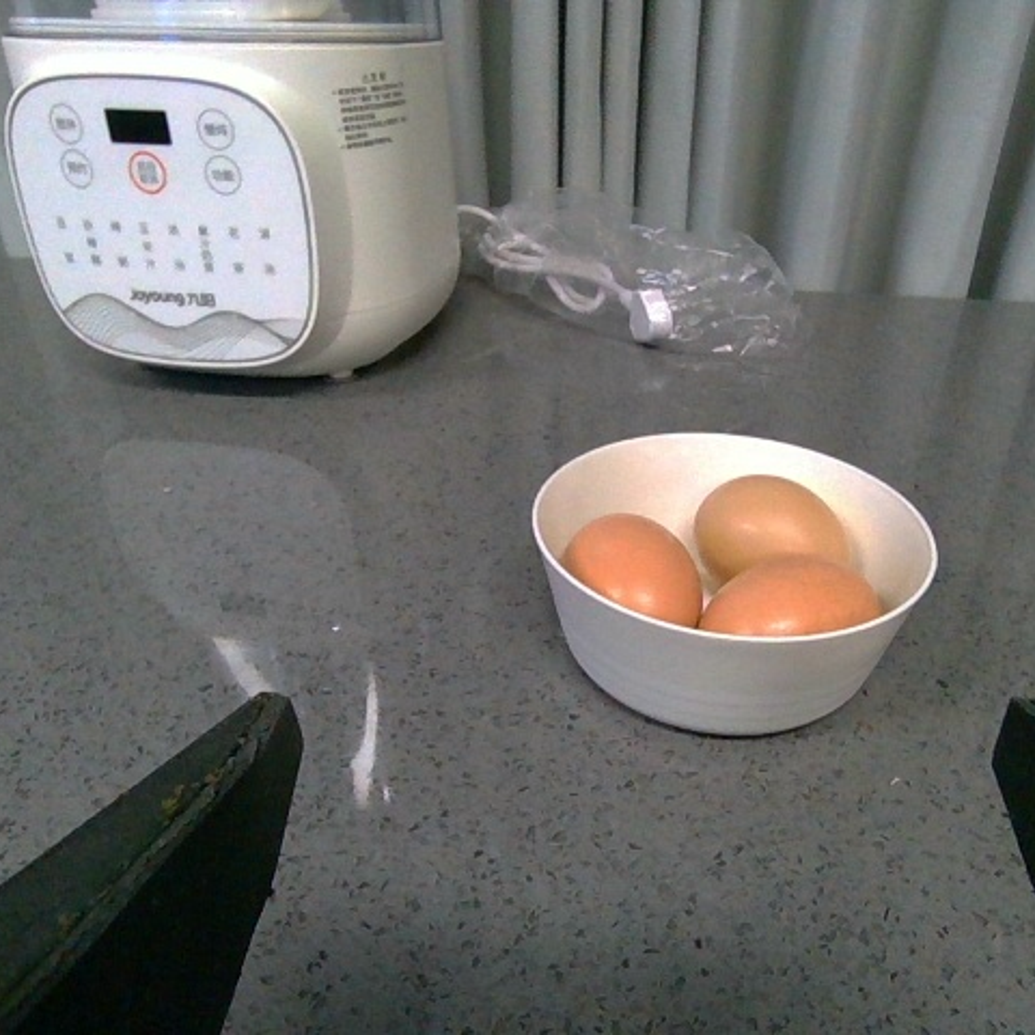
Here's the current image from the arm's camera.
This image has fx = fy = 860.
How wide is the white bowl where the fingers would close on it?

10.3 cm

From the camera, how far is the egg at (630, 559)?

25.0 cm

